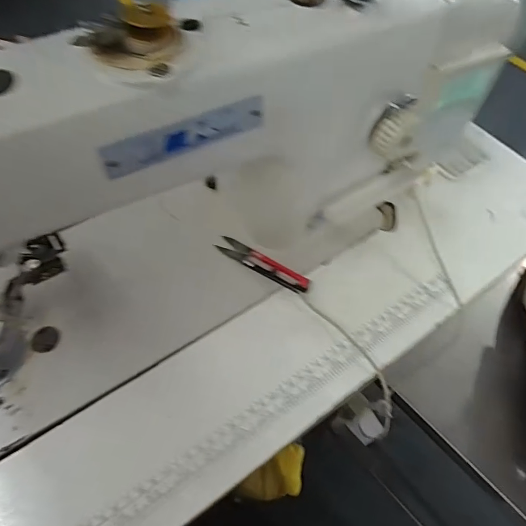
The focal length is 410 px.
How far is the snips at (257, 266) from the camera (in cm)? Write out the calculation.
Opposite edges: (215, 245), (306, 292)
True size ≈ 10.0 cm
Size in pixels = √((306 - 215)² + (292 - 245)²) = 102 px
Depth = focal length · true size / size in pixels = 410 · 10.0 / 102 = 40.2 cm
